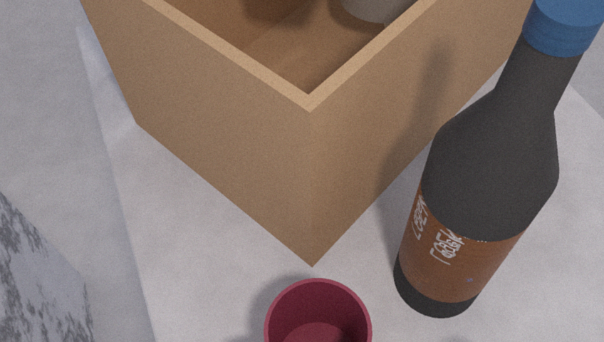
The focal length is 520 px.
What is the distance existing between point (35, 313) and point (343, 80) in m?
0.73

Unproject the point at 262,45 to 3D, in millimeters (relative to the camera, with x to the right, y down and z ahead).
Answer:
(-49, -155, 638)

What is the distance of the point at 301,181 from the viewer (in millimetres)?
366

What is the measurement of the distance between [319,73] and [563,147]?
0.908 feet

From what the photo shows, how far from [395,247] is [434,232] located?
146mm

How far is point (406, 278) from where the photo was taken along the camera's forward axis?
42.8cm

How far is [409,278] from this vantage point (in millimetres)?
420

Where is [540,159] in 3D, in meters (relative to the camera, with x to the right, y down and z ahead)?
(0.127, -0.006, 0.277)

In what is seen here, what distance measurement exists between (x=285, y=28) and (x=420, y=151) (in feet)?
0.79

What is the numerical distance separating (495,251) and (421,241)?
0.05 metres

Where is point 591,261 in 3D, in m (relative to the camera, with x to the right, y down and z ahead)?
(0.265, 0.082, 0.475)

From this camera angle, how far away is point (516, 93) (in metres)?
0.25

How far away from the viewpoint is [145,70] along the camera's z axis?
44.0 cm

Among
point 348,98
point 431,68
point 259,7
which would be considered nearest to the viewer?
point 348,98

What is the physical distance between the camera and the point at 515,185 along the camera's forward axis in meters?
0.28

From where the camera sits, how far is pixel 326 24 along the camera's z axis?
0.66 meters

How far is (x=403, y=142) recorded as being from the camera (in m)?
0.48

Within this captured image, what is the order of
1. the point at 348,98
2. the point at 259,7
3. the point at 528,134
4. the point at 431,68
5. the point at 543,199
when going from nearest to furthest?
the point at 528,134 → the point at 543,199 → the point at 348,98 → the point at 431,68 → the point at 259,7

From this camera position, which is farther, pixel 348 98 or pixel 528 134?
pixel 348 98

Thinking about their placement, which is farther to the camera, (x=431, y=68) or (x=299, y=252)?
(x=299, y=252)

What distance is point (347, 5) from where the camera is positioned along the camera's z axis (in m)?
0.56

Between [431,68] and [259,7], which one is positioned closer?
[431,68]

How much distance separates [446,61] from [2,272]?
683 mm
